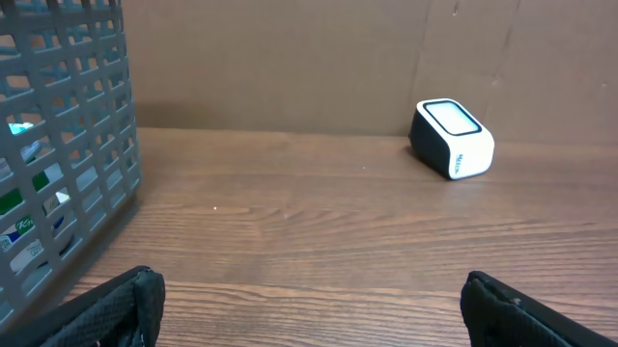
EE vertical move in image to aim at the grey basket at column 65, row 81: Up.
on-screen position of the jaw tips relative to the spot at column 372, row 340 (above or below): Above.
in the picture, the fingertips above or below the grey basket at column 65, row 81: Below.
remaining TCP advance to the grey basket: 17.2 centimetres.
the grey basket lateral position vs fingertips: Left 18.6 centimetres.
